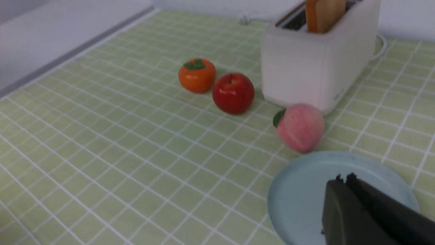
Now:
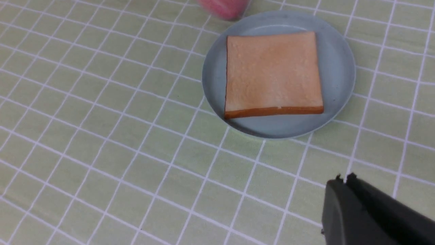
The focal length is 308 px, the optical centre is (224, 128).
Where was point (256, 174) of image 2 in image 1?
out of view
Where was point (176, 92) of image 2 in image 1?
[242, 207]
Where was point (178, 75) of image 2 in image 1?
[247, 191]
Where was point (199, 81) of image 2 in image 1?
[265, 201]
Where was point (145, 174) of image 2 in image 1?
out of view
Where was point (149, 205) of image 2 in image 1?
out of view
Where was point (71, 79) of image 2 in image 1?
[153, 177]
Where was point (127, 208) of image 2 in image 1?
out of view
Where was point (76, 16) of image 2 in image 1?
[170, 126]
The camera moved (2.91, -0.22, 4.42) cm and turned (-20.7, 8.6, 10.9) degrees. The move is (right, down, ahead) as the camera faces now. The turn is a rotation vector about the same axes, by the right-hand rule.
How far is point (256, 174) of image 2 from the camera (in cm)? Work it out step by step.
Same point in image 1: out of view, so can't triangulate
Depth by eye ≈ 35.1 cm
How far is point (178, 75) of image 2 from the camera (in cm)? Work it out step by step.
Same point in image 1: (247, 191)
Lens distortion: small
Corrected for the turn = (247, 191) rotated by (20.7, -8.6, -10.9) degrees = (201, 78)
Shift in x = 201 - 178 = 23 px
Pixels from centre = 201 - 224 = -23 px
Depth = (focal length · move right - pixels from centre · move ahead) / shift = (308 · 2.91 - (-23) · 4.42) / 23 = (896.28 - (-101.66)) / 23 = 997.94 / 23 = 43.4 cm
